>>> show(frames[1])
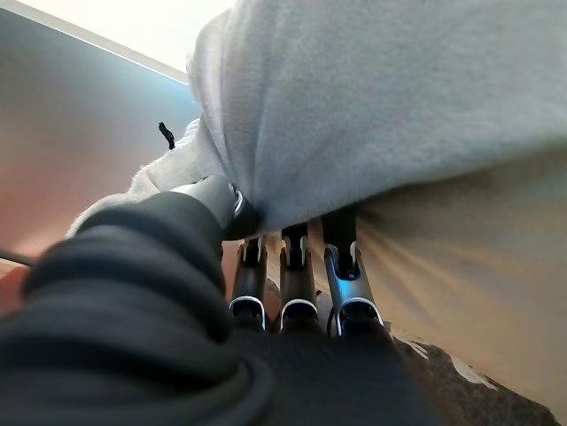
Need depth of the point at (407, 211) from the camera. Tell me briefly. 10.7 cm, roughly.
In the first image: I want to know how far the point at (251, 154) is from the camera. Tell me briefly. About 11.2 cm from the camera.
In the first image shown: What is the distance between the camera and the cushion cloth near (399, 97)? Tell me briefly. Estimated at 8.7 cm.
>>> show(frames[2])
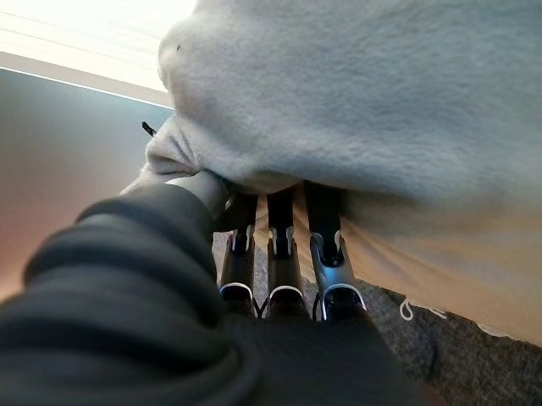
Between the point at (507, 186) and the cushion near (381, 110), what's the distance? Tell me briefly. Just about 4.4 cm.
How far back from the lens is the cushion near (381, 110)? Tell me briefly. 8.9 cm.
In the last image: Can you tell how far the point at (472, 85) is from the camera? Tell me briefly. It's roughly 8.0 cm from the lens.
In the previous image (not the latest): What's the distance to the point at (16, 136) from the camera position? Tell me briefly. I'd say 91.9 cm.
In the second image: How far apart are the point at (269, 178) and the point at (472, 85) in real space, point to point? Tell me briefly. ~7.0 cm
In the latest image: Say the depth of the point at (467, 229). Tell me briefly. Roughly 9.4 cm.
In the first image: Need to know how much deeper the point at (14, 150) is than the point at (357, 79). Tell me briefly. About 83.9 cm.
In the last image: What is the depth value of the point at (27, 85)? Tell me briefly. Close to 73.0 cm.
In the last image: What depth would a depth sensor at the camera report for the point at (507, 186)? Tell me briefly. I'd estimate 8.2 cm.
